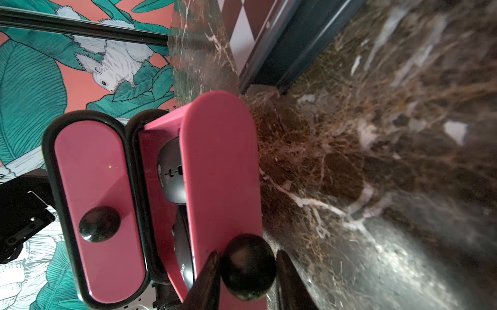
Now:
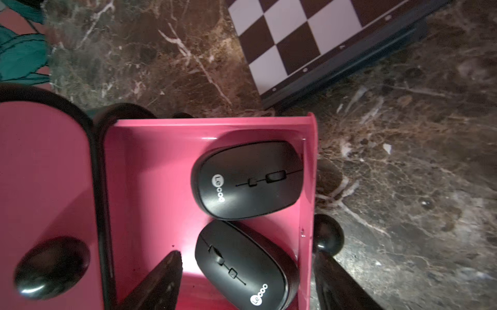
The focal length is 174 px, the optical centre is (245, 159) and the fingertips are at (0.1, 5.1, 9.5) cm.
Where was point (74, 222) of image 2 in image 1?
[118, 197]
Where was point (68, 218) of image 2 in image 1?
[114, 193]
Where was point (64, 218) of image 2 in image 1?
[111, 193]
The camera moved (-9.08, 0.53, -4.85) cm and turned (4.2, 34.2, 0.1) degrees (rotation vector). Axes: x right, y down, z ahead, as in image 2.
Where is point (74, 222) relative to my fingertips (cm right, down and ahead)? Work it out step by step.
Same point in image 1: (118, 197)
Lens distortion: small
Corrected for the turn = (118, 197) rotated by (-4.2, -34.2, -0.1) degrees = (-260, 278)
Shift in x = -260 - 74 = -334 px
Pixels from centre = -260 - 245 = -505 px
Depth = (focal length * move right - pixels from centre * move ahead) / shift = (174 * (-9.08) - (-505) * (-4.85)) / (-334) = (-1579.92 - 2449.25) / (-334) = -4029.17 / (-334) = 12.1 cm
Right of the camera ~ -12.0 cm
Down from the camera ~ 4.1 cm
From the fingertips = (right, down, depth) - fingertips = (-12.0, 4.1, 12.1) - (0.1, 5.1, 9.5) = (-12.1, -1.0, 2.6) cm
Would closing now pinch that exact spot? no
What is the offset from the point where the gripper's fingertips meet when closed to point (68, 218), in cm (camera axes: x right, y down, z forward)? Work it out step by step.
Same point in image 1: (114, 193)
Lens distortion: small
Corrected for the turn = (114, 193) rotated by (-4.2, -34.2, -0.1) degrees = (-284, 271)
Shift in x = -284 - 68 = -352 px
Pixels from centre = -284 - 245 = -529 px
Depth = (focal length * move right - pixels from centre * move ahead) / shift = (174 * (-9.08) - (-529) * (-4.85)) / (-352) = (-1579.92 - 2565.65) / (-352) = -4145.57 / (-352) = 11.8 cm
Right of the camera ~ -12.0 cm
Down from the camera ~ 3.7 cm
From the fingertips = (right, down, depth) - fingertips = (-12.0, 3.7, 11.8) - (0.1, 5.1, 9.5) = (-12.1, -1.4, 2.3) cm
Would closing now pinch that exact spot? no
